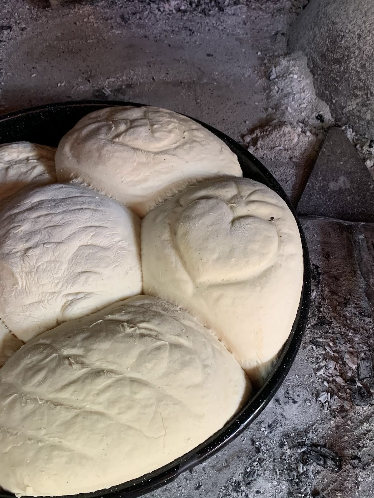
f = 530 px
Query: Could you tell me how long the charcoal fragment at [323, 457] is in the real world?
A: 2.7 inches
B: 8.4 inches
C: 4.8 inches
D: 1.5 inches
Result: D: 1.5 inches
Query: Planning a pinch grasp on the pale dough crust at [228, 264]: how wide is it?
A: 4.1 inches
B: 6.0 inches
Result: B: 6.0 inches
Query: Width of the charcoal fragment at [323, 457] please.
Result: 0.7 inches.
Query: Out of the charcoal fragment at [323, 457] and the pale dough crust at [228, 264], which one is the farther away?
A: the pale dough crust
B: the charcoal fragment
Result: B: the charcoal fragment
